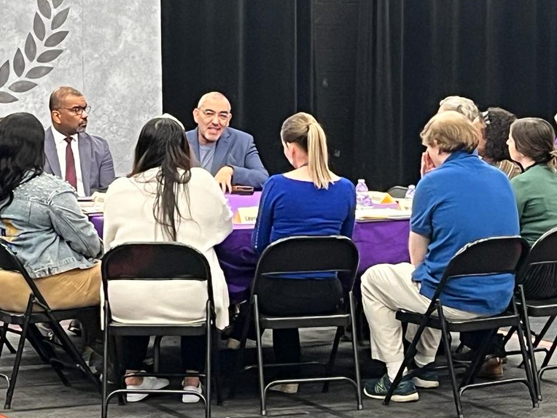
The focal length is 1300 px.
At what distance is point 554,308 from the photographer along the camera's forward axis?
5.21 meters

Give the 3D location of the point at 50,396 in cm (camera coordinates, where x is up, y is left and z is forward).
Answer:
(-75, 91, 528)

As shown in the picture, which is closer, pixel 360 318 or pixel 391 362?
pixel 391 362

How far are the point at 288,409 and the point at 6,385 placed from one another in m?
1.27

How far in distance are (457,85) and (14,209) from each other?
7.04 m

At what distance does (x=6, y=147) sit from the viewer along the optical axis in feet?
16.9

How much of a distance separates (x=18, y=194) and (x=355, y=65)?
21.4 feet

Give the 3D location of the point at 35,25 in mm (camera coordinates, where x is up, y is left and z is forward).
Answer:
(1331, 1761, 9476)

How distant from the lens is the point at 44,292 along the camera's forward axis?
510 cm

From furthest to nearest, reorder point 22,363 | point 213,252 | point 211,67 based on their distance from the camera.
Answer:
point 211,67 → point 22,363 → point 213,252

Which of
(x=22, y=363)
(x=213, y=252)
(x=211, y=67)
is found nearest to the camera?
(x=213, y=252)

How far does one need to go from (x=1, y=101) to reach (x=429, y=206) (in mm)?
5266

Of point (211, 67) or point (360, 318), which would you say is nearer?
point (360, 318)

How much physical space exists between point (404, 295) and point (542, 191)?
85cm

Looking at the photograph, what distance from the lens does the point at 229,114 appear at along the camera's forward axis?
6777 millimetres

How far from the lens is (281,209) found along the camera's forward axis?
195 inches

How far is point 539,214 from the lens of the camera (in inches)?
214

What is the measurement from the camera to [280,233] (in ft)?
16.3

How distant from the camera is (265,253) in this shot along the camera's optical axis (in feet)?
15.8

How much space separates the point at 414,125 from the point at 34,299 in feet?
22.3

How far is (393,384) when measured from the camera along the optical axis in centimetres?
508

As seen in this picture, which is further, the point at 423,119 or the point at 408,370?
the point at 423,119

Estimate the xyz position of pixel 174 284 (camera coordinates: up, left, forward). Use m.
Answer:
(-0.28, 0.38, 4.78)
